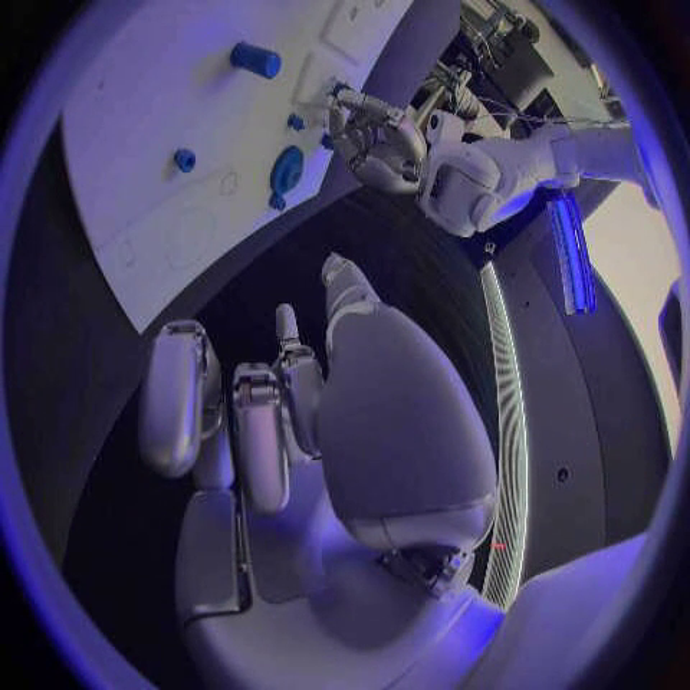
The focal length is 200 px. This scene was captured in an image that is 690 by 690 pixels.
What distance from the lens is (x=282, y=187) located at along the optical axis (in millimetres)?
238

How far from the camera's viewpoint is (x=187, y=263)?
0.579 ft

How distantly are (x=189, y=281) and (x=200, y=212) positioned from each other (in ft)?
0.253

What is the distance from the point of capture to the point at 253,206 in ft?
0.751

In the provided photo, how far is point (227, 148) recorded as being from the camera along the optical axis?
130 mm

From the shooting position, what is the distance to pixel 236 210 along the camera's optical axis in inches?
7.99

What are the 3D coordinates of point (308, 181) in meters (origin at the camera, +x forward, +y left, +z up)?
(0.320, 0.059, 0.248)

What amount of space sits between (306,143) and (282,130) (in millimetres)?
71

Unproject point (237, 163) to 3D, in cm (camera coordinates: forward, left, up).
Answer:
(15.3, 10.6, 15.2)

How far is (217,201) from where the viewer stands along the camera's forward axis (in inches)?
6.49

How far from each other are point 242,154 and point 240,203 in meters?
0.059

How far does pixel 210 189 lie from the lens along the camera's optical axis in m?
0.144

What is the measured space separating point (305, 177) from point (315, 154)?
0.040 metres

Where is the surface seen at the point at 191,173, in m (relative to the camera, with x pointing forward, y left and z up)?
(0.112, 0.125, 0.116)

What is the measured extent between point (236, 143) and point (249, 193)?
0.071 metres

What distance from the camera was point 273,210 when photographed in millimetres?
283

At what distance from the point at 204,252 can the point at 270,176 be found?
11.8 centimetres

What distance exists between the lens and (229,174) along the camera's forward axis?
0.154 m
